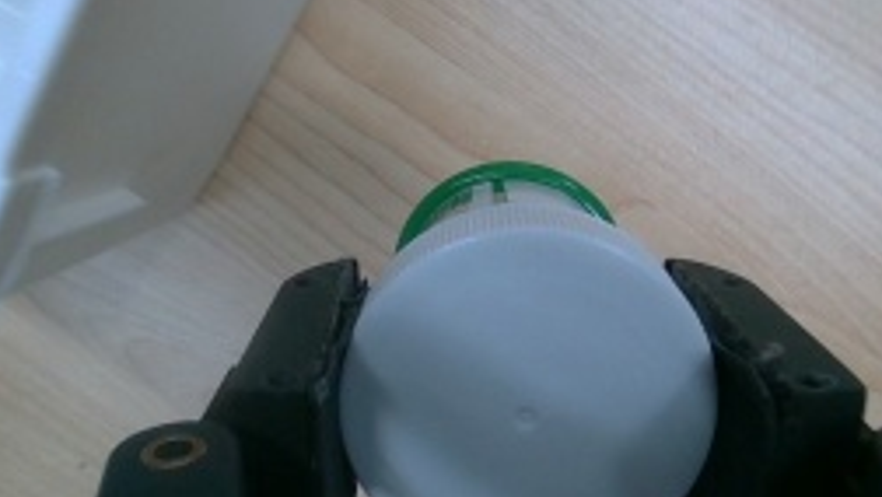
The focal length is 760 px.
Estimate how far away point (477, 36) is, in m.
0.210
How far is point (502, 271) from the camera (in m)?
0.079
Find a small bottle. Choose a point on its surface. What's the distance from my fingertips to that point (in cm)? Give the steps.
Where the fingertips would meet: at (510, 323), depth ~ 11.2 cm
Small bottle: at (526, 397), depth ~ 8.2 cm
Forward = object depth - fingertip depth = 8.2 - 11.2 = -3.0 cm
Right of the fingertips ~ -0.1 cm
Down from the fingertips ~ 0.6 cm
Distance = sqrt(forward**2 + right**2 + down**2) = sqrt((-3.0)**2 + (-0.1)**2 + 0.6**2) = 3.1 cm
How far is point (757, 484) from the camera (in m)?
0.075
